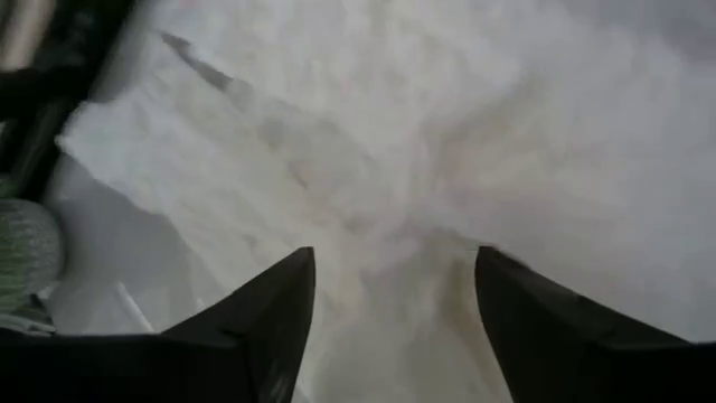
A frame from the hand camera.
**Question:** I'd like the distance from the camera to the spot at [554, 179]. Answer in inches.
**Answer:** 7

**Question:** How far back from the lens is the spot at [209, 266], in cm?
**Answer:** 27

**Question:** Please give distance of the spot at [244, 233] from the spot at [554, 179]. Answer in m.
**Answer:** 0.19

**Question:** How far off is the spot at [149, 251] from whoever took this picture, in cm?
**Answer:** 30

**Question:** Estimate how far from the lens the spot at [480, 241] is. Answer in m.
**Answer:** 0.18

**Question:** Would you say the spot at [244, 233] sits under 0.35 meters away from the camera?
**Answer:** Yes

